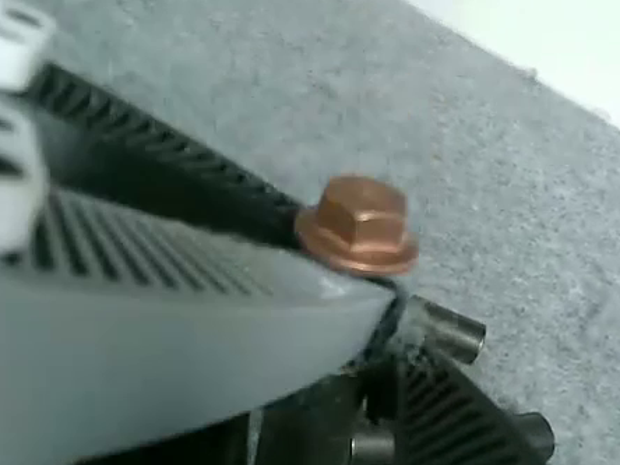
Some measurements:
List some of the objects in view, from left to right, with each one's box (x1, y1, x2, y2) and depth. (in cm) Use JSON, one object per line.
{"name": "dark metal cylinder", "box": [413, 296, 486, 364], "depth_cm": 24.9}
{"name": "dark metal cylinder", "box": [512, 412, 556, 461], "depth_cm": 22.4}

